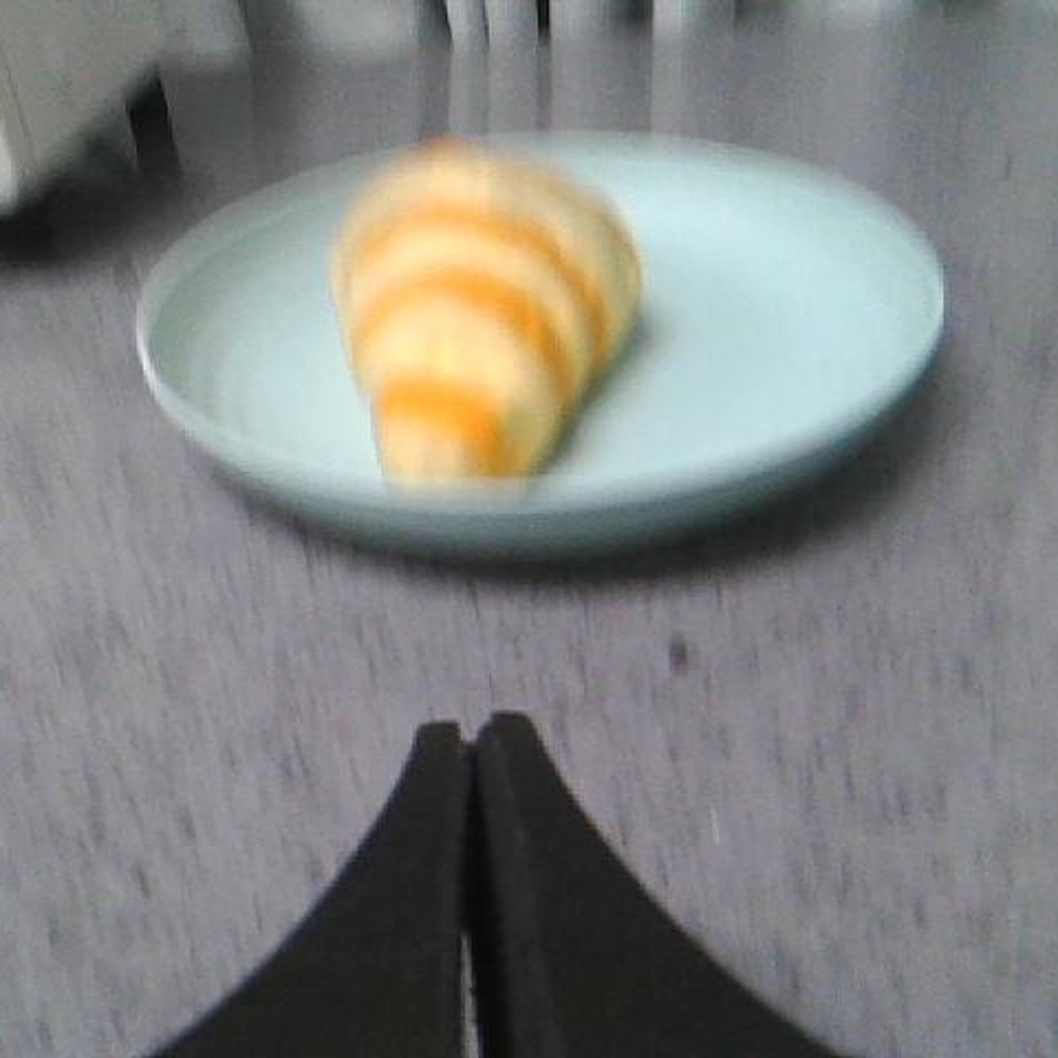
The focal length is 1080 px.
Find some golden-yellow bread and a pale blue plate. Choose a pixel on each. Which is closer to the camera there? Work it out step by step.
Golden-yellow bread: at (479, 298), depth: about 24.4 cm
Pale blue plate: at (765, 331), depth: about 29.8 cm
Comparison: 24.4 < 29.8
Answer: golden-yellow bread
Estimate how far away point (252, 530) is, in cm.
24.6
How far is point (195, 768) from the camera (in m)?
0.189
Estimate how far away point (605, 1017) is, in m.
0.064
